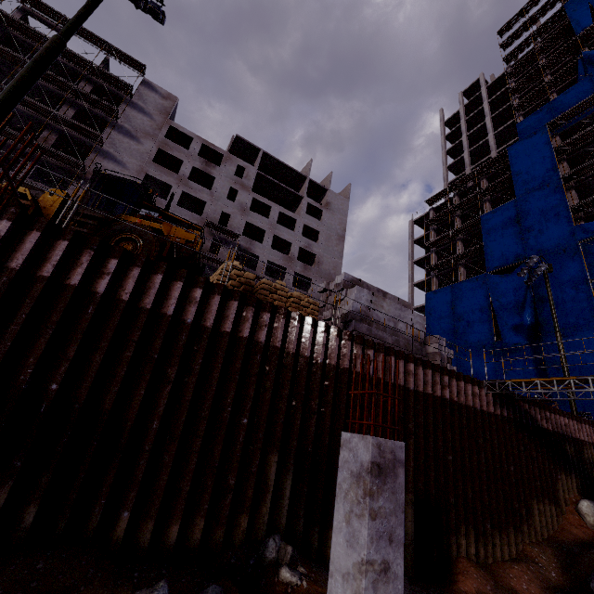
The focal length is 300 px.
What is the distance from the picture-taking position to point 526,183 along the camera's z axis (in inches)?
1287

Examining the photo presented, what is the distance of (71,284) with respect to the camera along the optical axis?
6328 mm

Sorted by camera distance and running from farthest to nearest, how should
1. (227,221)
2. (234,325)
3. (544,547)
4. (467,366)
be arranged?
(227,221), (467,366), (544,547), (234,325)

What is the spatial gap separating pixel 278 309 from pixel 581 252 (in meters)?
31.2

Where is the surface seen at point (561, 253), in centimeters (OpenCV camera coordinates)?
(2445, -400, 2750)

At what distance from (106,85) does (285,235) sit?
26.0 metres

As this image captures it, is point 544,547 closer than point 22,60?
Yes

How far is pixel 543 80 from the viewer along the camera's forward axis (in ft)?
140

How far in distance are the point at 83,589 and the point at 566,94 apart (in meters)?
56.6

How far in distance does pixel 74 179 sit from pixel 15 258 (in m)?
29.9

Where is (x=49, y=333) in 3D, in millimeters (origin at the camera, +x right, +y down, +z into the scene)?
(-4922, 730, 5910)

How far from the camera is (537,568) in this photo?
1033cm

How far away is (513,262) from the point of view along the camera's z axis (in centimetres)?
3100

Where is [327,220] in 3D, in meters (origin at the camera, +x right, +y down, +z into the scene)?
(4.60, -11.67, 45.25)

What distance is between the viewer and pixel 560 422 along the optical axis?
51.2ft

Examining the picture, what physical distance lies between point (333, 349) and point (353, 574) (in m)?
6.27

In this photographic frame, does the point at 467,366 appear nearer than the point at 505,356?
No

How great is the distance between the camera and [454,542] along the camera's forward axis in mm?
9633

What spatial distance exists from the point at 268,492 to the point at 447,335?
1301 inches

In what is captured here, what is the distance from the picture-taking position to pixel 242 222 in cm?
3741

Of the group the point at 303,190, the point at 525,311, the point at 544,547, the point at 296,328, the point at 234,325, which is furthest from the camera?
the point at 303,190

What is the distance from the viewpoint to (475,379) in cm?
1276

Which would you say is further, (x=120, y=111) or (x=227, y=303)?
(x=120, y=111)
